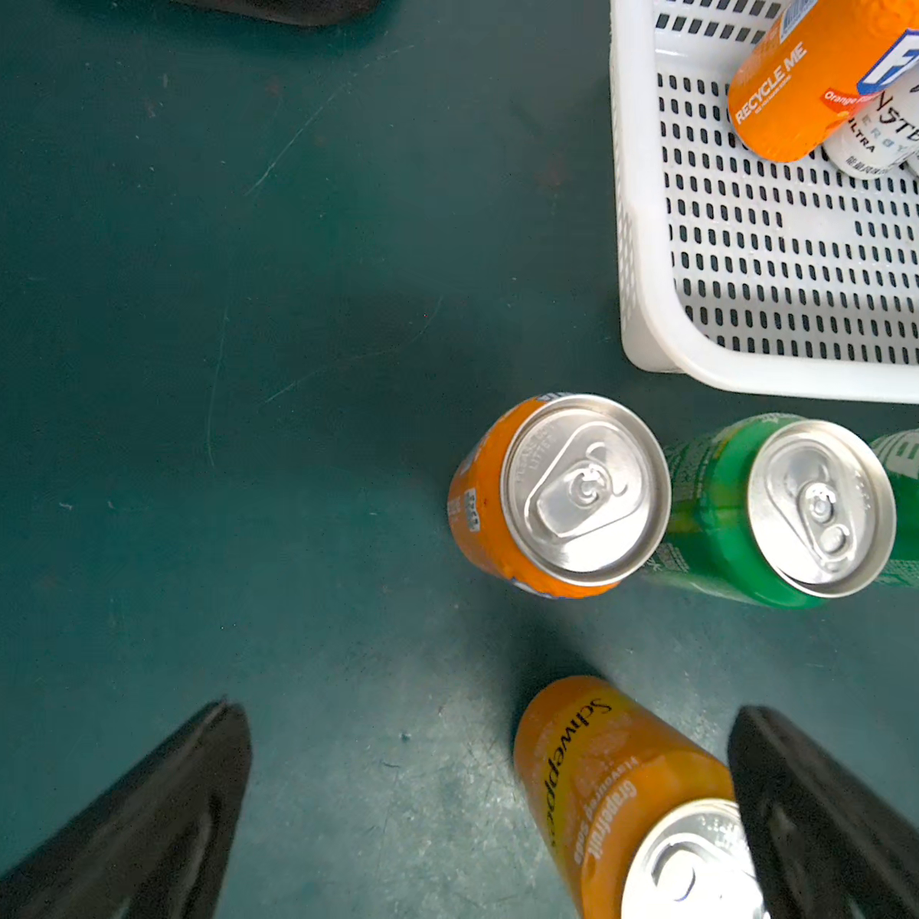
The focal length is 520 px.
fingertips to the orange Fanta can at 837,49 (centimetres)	32.1
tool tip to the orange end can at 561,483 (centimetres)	7.4
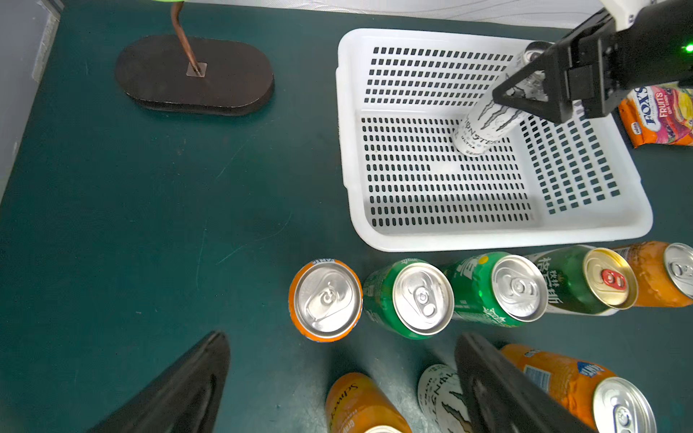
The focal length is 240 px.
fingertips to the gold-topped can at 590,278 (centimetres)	27.1
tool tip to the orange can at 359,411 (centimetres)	13.4
